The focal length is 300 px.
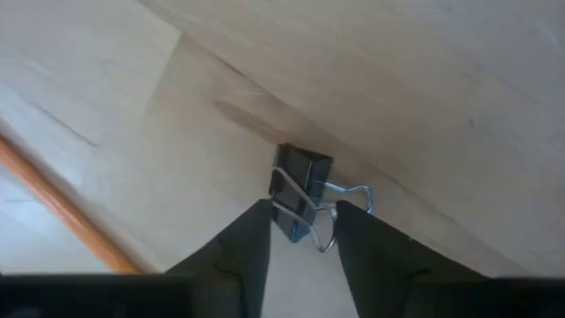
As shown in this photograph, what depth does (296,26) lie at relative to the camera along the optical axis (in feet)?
0.344

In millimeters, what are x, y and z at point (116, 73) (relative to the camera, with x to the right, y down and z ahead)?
(-72, -37, 126)

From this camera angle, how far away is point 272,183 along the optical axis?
119mm

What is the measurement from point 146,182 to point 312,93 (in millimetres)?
89

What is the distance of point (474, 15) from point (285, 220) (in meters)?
0.093

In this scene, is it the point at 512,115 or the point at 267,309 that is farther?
the point at 267,309

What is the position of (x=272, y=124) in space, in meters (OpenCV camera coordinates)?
(-0.004, -0.014, 0.117)

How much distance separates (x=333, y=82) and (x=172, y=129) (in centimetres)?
7.1

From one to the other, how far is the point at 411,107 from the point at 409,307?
72mm

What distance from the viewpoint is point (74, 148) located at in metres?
0.143

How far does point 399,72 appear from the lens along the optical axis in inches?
4.00

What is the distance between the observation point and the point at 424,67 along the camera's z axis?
9.9 centimetres

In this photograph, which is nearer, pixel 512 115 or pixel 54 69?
pixel 512 115

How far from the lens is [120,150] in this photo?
0.137 m

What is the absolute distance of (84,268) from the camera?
166 millimetres

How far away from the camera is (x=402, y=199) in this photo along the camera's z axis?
0.114 m

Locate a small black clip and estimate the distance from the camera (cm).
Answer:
(299, 192), 10.6 cm

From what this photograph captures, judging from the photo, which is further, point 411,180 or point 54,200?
point 54,200
